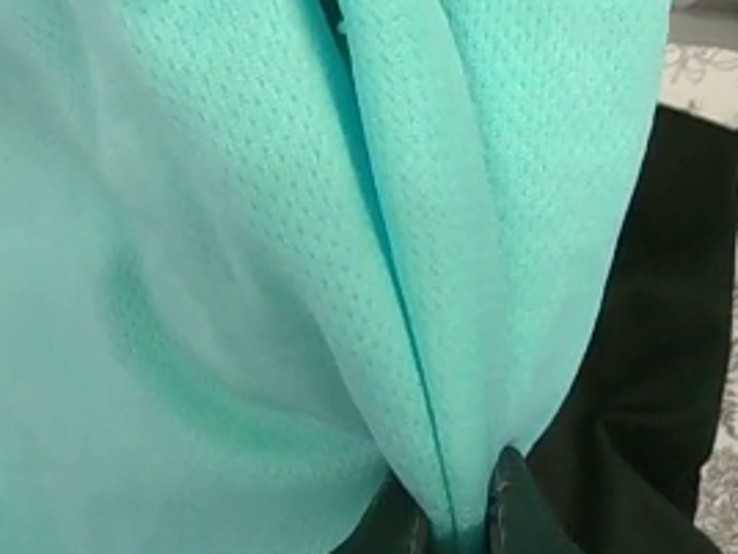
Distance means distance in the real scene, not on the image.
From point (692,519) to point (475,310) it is 24.9 cm.
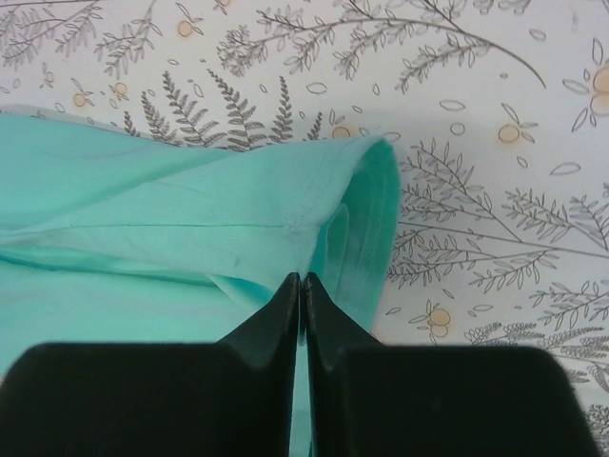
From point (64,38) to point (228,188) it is 15.1 cm.
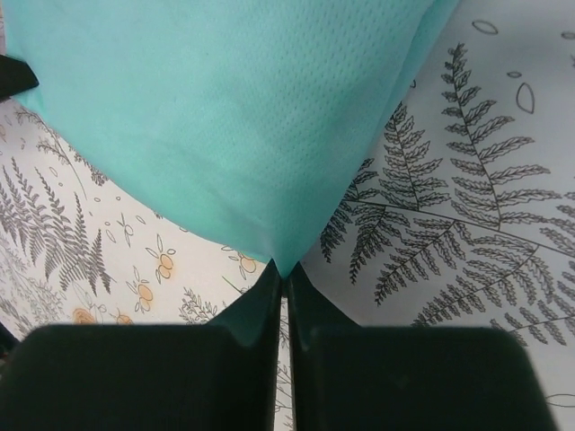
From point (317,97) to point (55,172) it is 19.8 cm.
